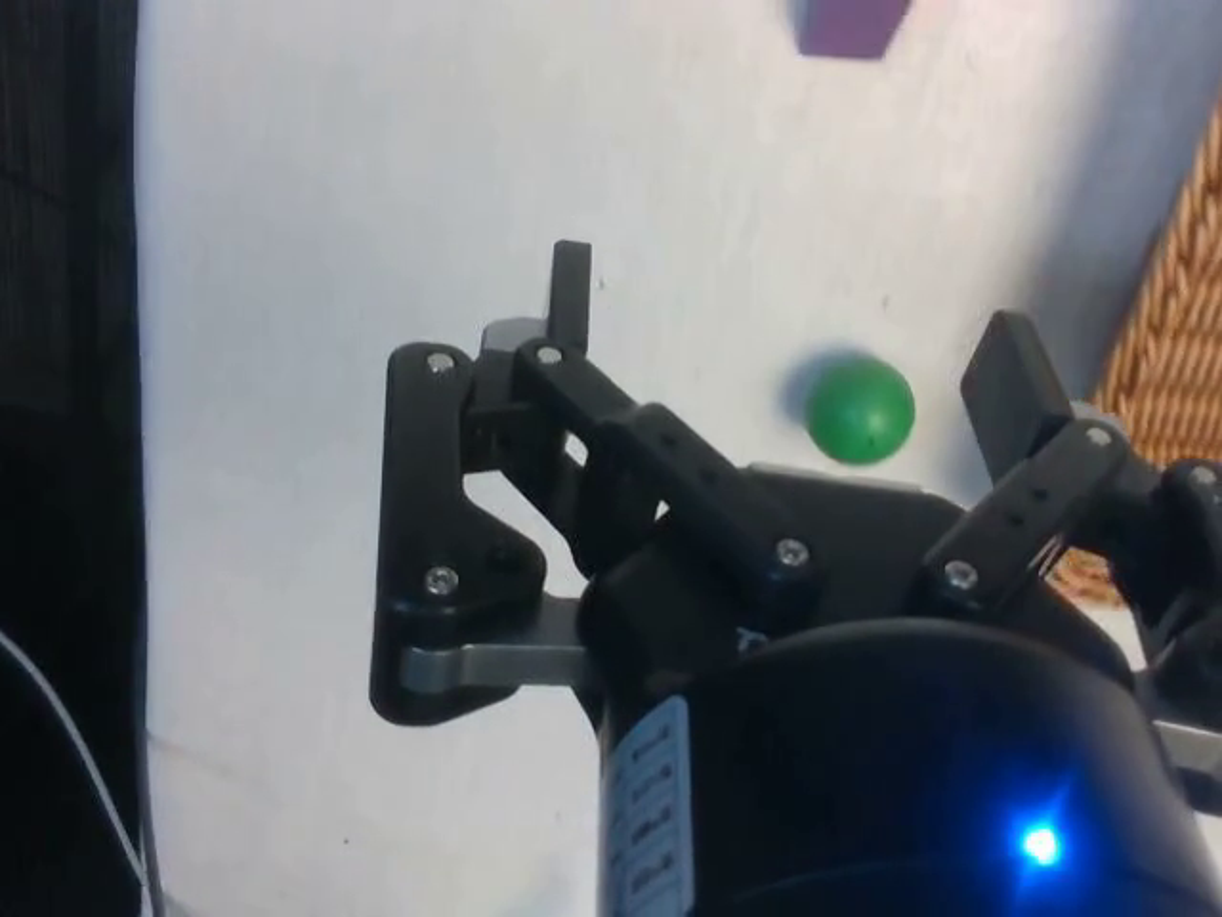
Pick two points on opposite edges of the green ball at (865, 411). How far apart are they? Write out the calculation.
Real span ≈ 4.2 cm
Opposite edges: (806, 411), (913, 411)
Span in pixels = 913 - 806 = 107 px
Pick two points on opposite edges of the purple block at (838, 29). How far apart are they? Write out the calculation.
Real span ≈ 3.1 cm
Opposite edges: (800, 29), (896, 29)
Span in pixels = 896 - 800 = 96 px
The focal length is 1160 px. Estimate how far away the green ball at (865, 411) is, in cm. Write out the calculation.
Depth = focal length · real span / span in pixels = 1160 · 4.2 / 107 = 45.5 cm
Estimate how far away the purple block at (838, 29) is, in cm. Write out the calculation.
Depth = focal length · real span / span in pixels = 1160 · 3.1 / 96 = 37.5 cm
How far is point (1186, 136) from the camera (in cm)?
42.0
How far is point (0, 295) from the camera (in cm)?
51.1
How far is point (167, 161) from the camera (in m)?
0.438
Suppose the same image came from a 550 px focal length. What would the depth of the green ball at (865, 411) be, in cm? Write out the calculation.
Depth = focal length · real span / span in pixels = 550 · 4.2 / 107 = 21.6 cm
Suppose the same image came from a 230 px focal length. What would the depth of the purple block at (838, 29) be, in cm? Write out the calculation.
Depth = focal length · real span / span in pixels = 230 · 3.1 / 96 = 7.4 cm
